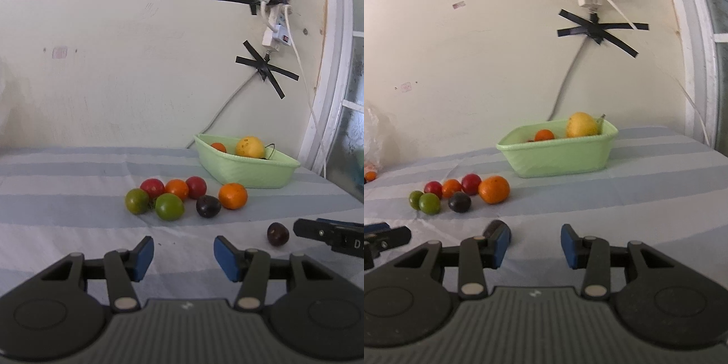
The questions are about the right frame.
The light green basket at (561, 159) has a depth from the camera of 27 cm.
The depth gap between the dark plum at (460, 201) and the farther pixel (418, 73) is 18 cm.
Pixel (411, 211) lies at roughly 26 cm from the camera.
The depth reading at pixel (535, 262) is 16 cm.
